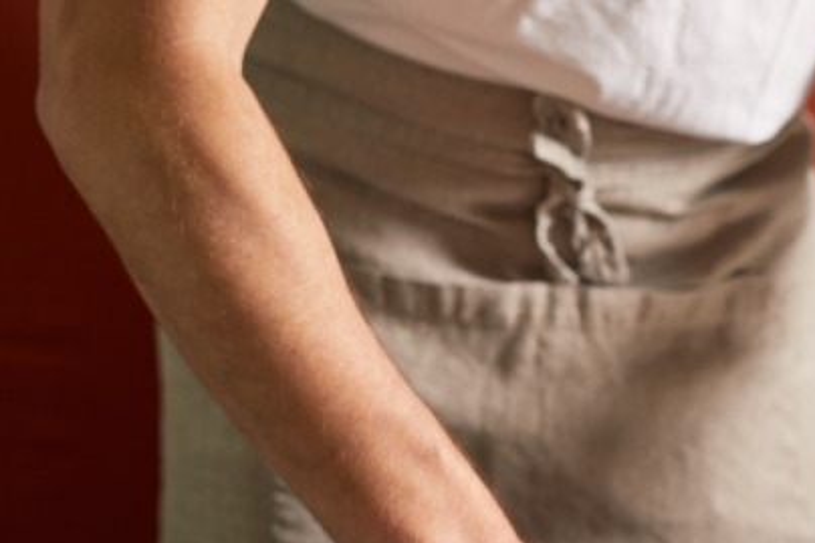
Based on this photo, what's the distance between the point at (x=781, y=527) and the apron tie at pixel (x=571, y=200), in cm? Just the number. Answer: 25
does the apron tie sit further than 90 cm away from the lens Answer: yes
camera to the point at (x=479, y=192) distance pls
Use cm. Just the number. Answer: 172
